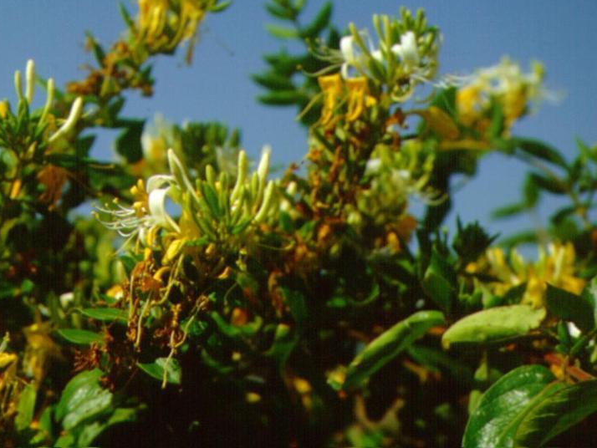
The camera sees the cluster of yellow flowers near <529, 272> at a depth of 24.1 inches.
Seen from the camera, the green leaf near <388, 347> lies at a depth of 18.8 inches.
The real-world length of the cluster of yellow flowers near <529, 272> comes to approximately 2.3 inches.
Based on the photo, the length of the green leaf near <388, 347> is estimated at 1.9 inches.
